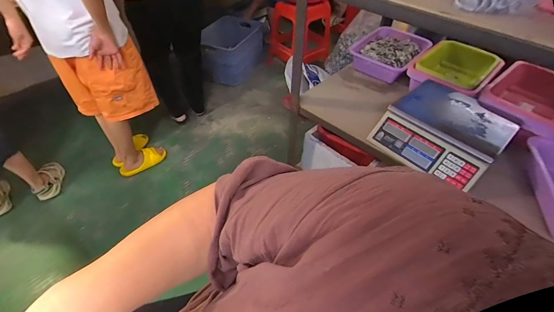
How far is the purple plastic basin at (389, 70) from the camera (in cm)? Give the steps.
Edge pixels: (349, 51), (432, 43)
Actual span ≈ 33.6 cm
Span in pixels = √((432 − 349)² + (51 − 43)²) = 83 px
Focal length ≈ 280 px
Depth = focal length × actual span ÷ span in pixels = 280 × 33.6 ÷ 83 = 113.3 cm
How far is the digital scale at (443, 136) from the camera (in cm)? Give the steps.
Edge pixels: (391, 104), (490, 164)
Actual span ≈ 34.1 cm
Span in pixels = √((490 − 391)² + (164 − 104)²) = 116 px
Depth = focal length × actual span ÷ span in pixels = 280 × 34.1 ÷ 116 = 82.3 cm
